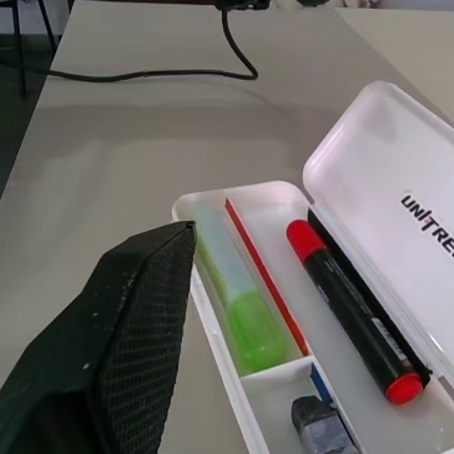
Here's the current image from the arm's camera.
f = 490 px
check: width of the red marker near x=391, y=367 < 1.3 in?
yes
